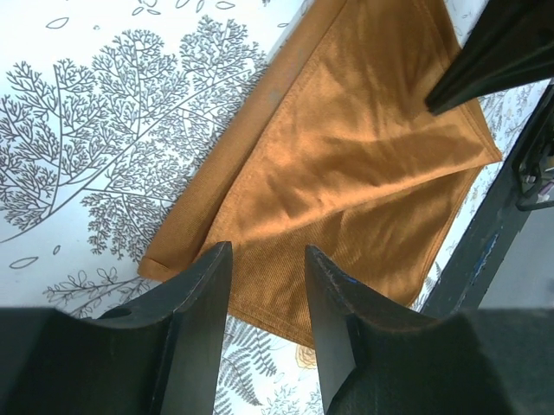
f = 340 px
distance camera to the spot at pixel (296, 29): 17.4 cm
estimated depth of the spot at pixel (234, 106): 16.5 cm
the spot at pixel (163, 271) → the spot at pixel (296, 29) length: 13.8 cm
